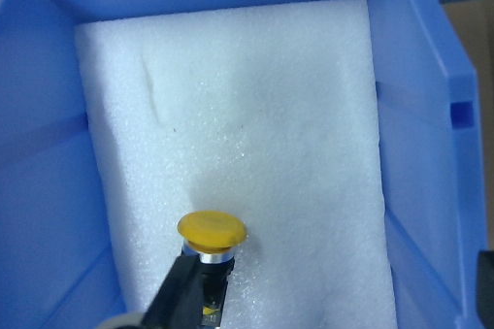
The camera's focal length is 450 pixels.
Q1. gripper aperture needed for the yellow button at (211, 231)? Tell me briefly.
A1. Maybe 0.036m.

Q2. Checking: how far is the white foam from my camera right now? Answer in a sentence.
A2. It's about 0.268m away.

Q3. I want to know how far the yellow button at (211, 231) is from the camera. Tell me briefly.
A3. 0.245m from the camera.

